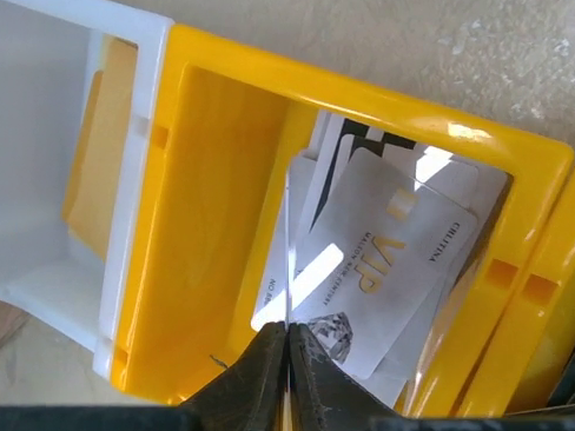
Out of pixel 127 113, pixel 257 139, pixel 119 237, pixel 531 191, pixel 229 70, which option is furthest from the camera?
pixel 127 113

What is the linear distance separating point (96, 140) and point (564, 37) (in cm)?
21.3

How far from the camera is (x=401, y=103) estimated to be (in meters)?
0.133

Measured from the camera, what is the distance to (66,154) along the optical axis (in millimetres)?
284

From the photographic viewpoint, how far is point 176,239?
19.1 centimetres

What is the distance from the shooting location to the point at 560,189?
12.1 cm

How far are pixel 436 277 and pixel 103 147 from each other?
0.175 m

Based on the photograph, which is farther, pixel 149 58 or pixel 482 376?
pixel 149 58

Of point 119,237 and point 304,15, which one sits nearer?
point 119,237

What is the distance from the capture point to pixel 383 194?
0.197 meters

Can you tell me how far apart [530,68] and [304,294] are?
125 mm

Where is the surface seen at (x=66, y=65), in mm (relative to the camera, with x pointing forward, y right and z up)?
(260, -110, 75)

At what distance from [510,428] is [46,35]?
26.5cm

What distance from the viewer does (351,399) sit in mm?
84

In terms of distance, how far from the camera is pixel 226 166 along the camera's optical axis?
0.655ft

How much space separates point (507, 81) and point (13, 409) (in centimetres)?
20.3

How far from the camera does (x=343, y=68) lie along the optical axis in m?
0.227

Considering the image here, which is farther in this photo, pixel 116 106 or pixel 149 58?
pixel 116 106

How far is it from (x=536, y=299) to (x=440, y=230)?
0.217 feet

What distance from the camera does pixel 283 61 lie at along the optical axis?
0.145 m

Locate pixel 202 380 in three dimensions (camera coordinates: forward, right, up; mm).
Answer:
(256, -43, -84)

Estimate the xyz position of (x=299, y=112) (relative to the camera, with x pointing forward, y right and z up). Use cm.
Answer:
(22.3, 0.5, 4.4)

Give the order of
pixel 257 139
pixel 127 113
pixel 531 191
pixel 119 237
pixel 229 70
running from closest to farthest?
1. pixel 531 191
2. pixel 229 70
3. pixel 119 237
4. pixel 257 139
5. pixel 127 113
